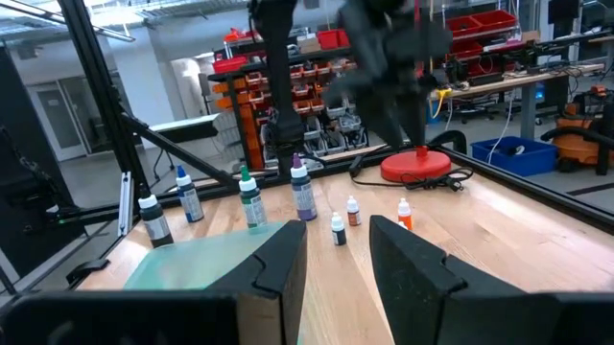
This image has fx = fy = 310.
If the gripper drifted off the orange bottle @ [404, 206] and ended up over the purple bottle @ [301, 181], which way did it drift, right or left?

left

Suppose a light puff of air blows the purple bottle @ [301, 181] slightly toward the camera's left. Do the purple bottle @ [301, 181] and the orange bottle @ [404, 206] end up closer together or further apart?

further apart

